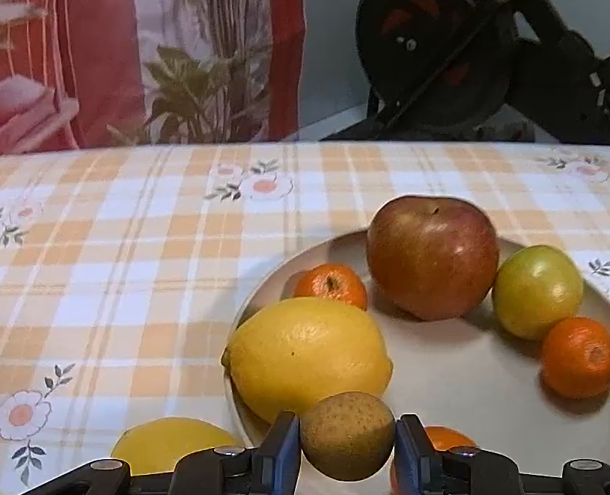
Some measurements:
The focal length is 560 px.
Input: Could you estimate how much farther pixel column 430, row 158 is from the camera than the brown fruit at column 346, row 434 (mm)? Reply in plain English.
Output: The depth gap between the brown fruit at column 346, row 434 and the farther pixel column 430, row 158 is 302 millimetres.
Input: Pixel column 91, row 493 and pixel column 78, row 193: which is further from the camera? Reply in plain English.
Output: Looking at pixel column 91, row 493 and pixel column 78, row 193, the one further back is pixel column 78, row 193.
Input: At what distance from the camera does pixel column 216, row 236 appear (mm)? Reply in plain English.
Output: In camera coordinates, pixel column 216, row 236 has a depth of 351 millimetres.
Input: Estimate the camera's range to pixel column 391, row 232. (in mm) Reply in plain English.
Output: In camera coordinates, pixel column 391, row 232 has a depth of 262 millimetres.
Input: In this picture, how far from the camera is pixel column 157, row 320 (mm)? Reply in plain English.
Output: From the viewpoint of this photo, pixel column 157, row 320 is 291 millimetres away.
